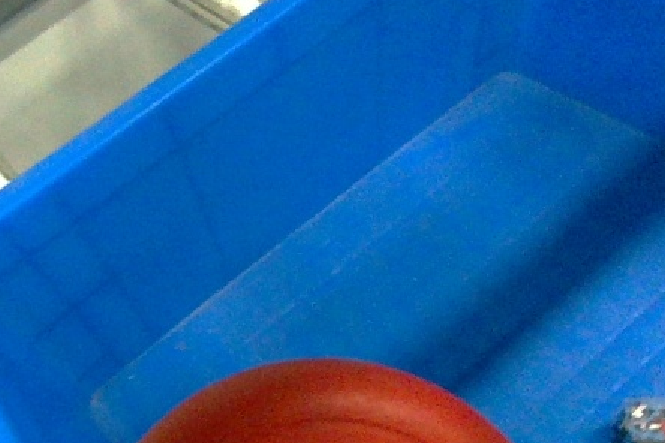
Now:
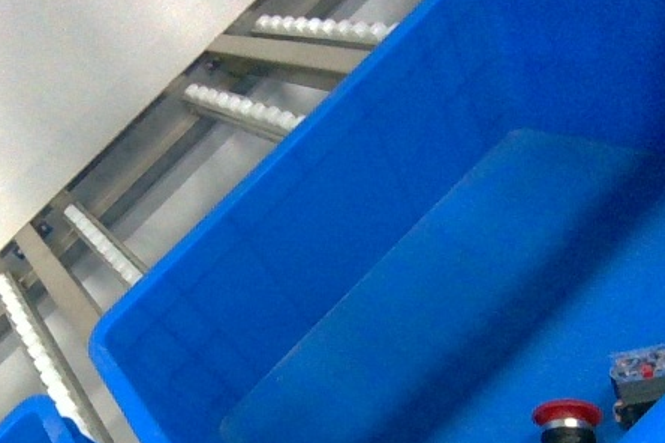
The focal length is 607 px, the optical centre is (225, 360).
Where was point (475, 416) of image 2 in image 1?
hidden
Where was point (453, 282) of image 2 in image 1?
[417, 255]
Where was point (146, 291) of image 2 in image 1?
[15, 208]
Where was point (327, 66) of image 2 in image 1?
out of view
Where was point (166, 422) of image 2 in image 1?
out of view
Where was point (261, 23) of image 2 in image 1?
out of view
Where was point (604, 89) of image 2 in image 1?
[650, 46]
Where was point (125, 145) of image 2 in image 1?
out of view
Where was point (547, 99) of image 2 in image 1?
[567, 42]
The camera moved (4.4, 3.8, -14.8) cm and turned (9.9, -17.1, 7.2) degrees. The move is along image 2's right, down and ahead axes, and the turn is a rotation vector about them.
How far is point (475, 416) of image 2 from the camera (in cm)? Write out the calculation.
Match in image 1: hidden, so can't triangulate
Estimated depth ≈ 42.7 cm
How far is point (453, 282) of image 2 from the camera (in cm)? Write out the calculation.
Match in image 1: (417, 255)
Lens distortion: small
Corrected for the turn = (417, 255) rotated by (-9.9, 17.1, -7.2) degrees = (627, 315)
Parallax in x = 627 − 453 = 174 px
Pixels from centre = 627 − 225 = 402 px
Depth = (focal length × move right − pixels from centre × move ahead) / parallax = (607 × 4.4 − 402 × (-14.8)) / 174 = (2670.8 − (-5949.6)) / 174 = 8620.4 / 174 = 49.5 cm
